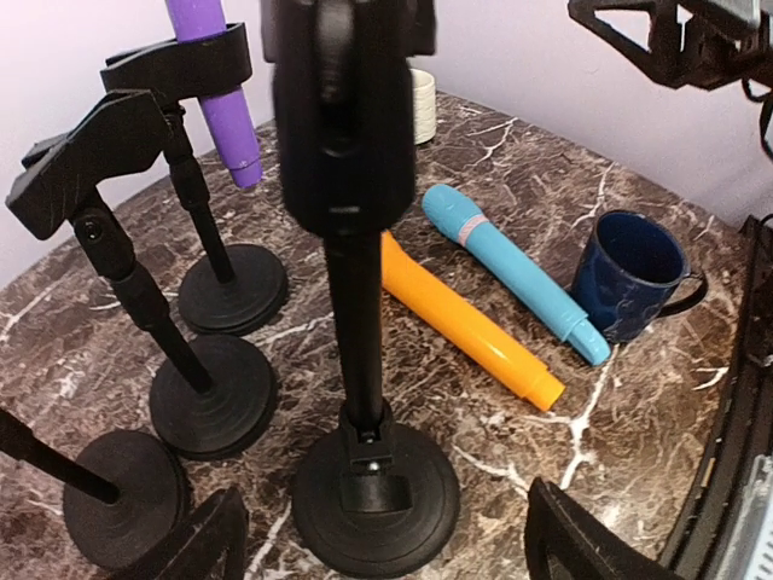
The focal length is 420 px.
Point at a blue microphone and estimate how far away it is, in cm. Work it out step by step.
Location: (454, 214)
Edge pixels: (506, 285), (530, 261)
Span in pixels = √((530 − 506)² + (285 − 261)²) = 34 px
True span ≈ 3.0 cm
Distance from the camera = focal length × true span ÷ span in pixels = 420 × 3.0 ÷ 34 = 37.1 cm
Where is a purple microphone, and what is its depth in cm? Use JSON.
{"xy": [197, 18], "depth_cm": 19.4}
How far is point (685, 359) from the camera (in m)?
0.31
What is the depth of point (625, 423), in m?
0.28
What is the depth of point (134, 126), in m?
0.14
